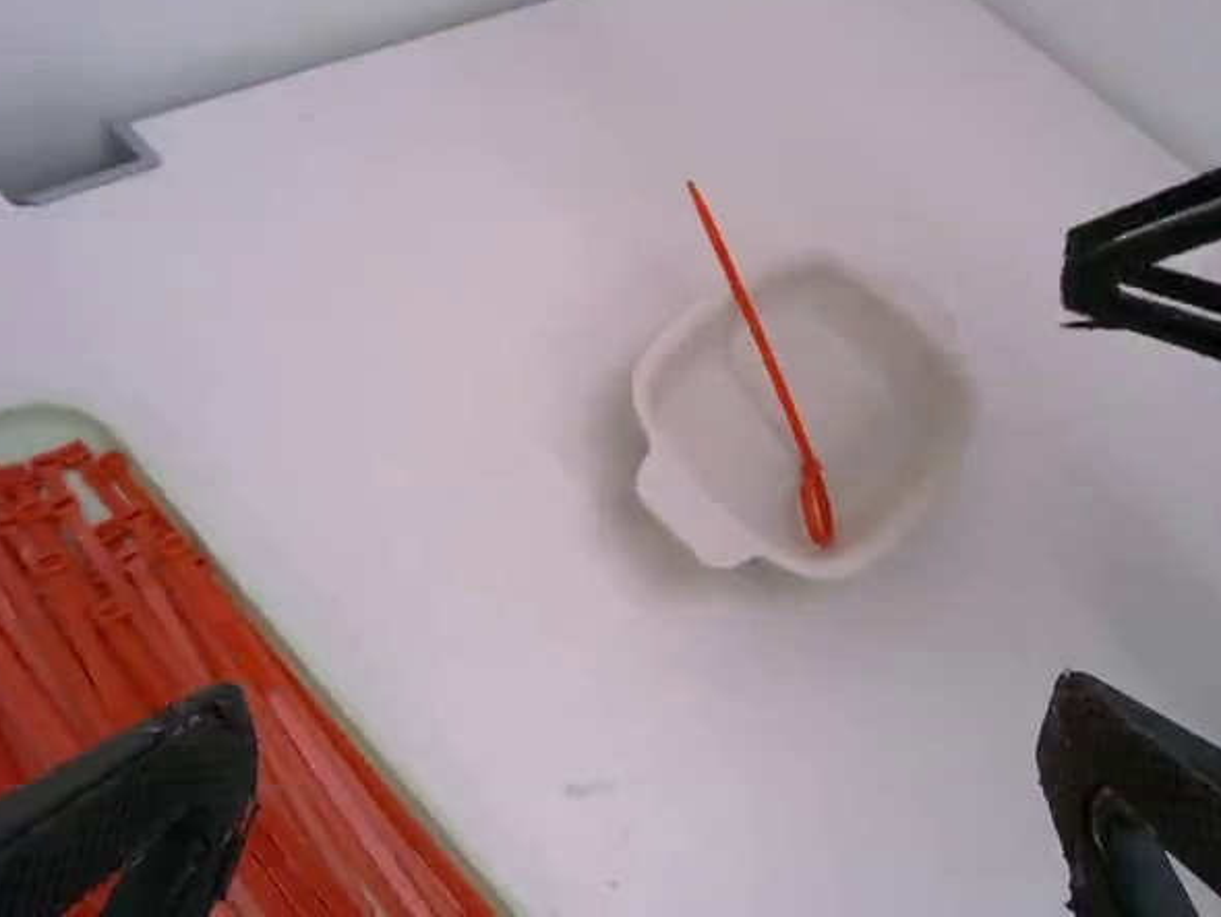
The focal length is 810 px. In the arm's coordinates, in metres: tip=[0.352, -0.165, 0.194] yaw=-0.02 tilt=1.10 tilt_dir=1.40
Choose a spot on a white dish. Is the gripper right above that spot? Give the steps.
White dish: at (880, 390)
Spot straight below the gripper: (459, 901)
Error right in the picture ≈ 0.204 m
Error up in the picture ≈ 0.258 m
Picture right, in the arm's axes = (cos(yaw), sin(yaw)) = (cos(-0.02), sin(-0.02)) = (1.000, -0.020)
Picture up, in the arm's axes = (-sin(yaw), cos(yaw)) = (0.020, 1.000)
Move = error right * picture right + error up * picture up = 0.204 * (1.000, -0.020) + 0.258 * (0.020, 1.000) = (0.209, 0.254) m
Target = tip + move = (0.352, -0.165) + (0.209, 0.254) = (0.561, 0.089) m
Distance to move = sqrt(0.209^2 + 0.254^2) = 0.329 m
Lined up (within 0.02 m)? 0.329 >= 0.02, so no
